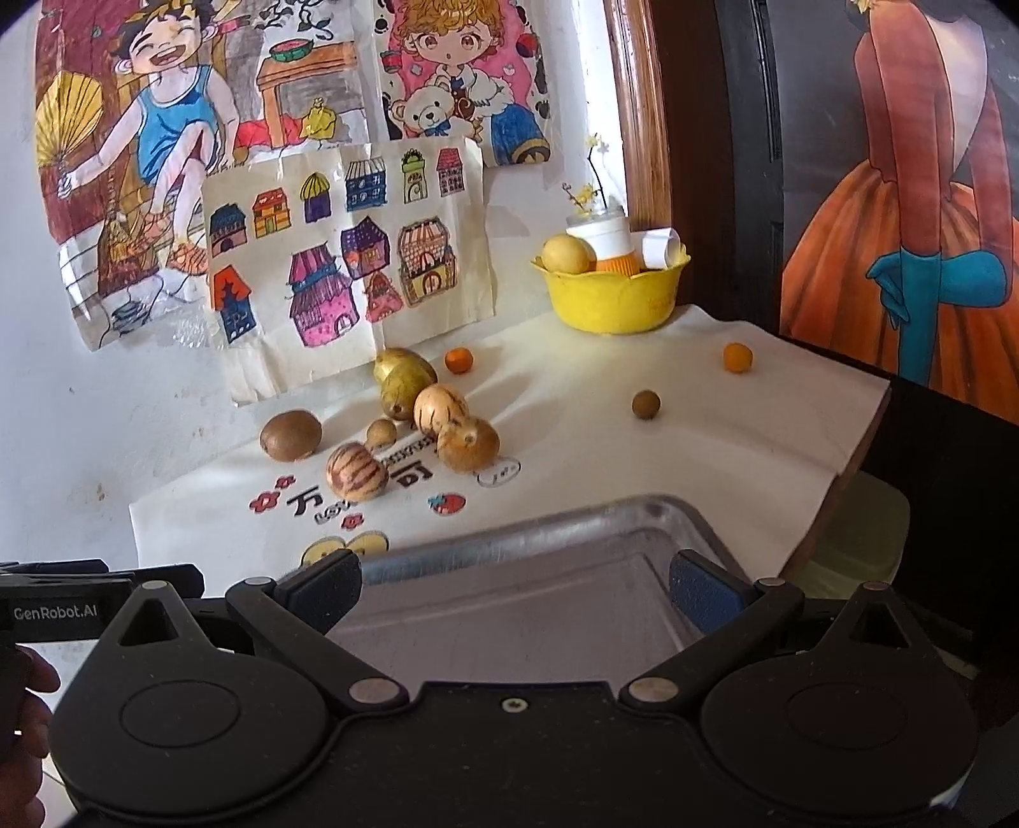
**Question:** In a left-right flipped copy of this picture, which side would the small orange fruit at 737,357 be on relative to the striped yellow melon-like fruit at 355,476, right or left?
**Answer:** left

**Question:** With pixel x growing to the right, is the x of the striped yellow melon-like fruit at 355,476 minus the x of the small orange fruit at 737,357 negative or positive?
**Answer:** negative

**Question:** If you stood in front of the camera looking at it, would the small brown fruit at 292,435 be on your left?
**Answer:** no

